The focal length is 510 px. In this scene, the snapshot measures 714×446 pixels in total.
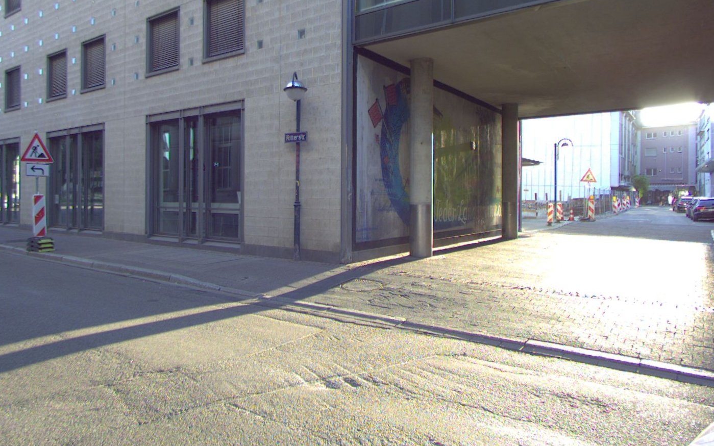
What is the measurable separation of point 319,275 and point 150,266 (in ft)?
11.4

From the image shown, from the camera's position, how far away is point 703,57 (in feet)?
39.0

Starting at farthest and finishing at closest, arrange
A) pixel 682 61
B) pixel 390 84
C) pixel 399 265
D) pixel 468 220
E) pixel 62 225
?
pixel 62 225, pixel 468 220, pixel 682 61, pixel 390 84, pixel 399 265

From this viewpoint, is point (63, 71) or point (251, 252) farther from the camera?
point (63, 71)

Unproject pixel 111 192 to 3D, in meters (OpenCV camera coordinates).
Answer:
(-7.29, -0.86, 14.33)

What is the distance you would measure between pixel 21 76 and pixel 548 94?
18.5m

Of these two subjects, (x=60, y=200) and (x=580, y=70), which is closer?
(x=580, y=70)

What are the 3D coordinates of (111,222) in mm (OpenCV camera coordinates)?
(-7290, 18, 14378)

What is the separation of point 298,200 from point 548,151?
78.0 metres

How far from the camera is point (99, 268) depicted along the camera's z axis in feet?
32.5

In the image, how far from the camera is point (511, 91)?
1529 centimetres

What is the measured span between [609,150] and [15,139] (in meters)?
77.2

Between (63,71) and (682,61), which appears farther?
(63,71)

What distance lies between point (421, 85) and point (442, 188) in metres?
3.40

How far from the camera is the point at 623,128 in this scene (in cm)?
7616

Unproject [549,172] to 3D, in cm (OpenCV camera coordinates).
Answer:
(2934, -759, 8147)

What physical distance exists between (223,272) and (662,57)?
10.6 m

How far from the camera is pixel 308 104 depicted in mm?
10226

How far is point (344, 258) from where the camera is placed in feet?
32.7

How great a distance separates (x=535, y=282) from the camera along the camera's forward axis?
8135 millimetres

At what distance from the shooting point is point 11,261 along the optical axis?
10502 millimetres

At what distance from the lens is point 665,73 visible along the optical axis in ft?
44.1

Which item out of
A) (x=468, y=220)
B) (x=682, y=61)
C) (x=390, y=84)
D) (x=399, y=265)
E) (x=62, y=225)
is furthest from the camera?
(x=62, y=225)
